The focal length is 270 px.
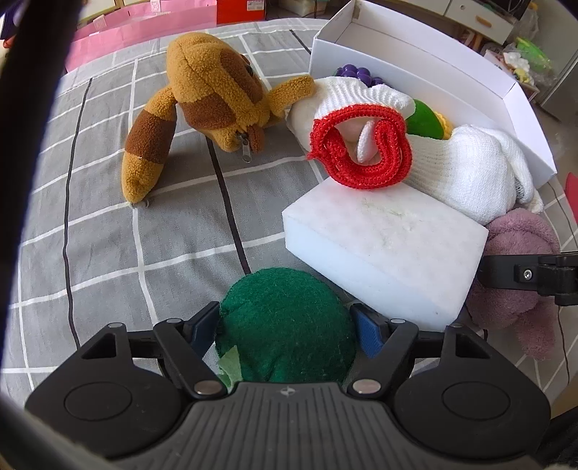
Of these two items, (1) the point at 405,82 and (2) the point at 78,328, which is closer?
(2) the point at 78,328

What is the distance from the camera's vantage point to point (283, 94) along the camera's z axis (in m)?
0.19

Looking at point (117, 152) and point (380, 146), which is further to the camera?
point (117, 152)

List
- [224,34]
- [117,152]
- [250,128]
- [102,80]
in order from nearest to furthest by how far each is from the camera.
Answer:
[250,128], [117,152], [102,80], [224,34]

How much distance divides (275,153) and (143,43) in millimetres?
352

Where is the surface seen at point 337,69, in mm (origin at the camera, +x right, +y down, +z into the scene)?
(56, -194, 247)

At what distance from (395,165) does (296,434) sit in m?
0.16

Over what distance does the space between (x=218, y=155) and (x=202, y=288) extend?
120 millimetres

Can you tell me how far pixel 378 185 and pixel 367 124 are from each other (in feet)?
0.14

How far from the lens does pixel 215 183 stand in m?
0.22

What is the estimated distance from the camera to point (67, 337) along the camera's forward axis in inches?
6.36

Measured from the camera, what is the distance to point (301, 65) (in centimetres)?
29.0

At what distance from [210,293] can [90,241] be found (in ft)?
0.42

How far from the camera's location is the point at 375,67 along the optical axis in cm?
23.3

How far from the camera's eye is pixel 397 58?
32.6 cm

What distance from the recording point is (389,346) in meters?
0.08

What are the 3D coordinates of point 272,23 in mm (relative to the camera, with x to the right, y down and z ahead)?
(-25, -372, 336)

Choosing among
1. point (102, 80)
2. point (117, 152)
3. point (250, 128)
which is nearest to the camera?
point (250, 128)

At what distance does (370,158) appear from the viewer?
175mm

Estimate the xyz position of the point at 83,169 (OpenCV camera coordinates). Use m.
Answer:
(-0.217, -0.081, 0.217)

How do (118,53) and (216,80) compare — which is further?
(118,53)

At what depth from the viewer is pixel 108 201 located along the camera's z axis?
0.21 metres

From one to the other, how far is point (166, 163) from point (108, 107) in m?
0.15
